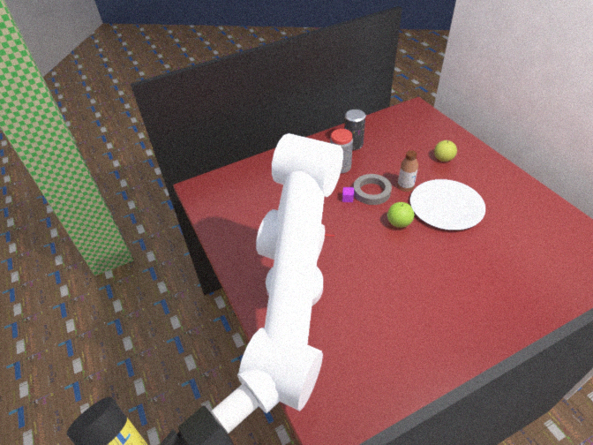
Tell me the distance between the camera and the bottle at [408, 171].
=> 128 cm
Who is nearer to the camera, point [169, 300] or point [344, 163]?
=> point [344, 163]
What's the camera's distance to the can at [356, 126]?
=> 141 cm
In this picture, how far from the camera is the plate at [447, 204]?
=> 129 cm
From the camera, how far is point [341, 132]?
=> 134 cm
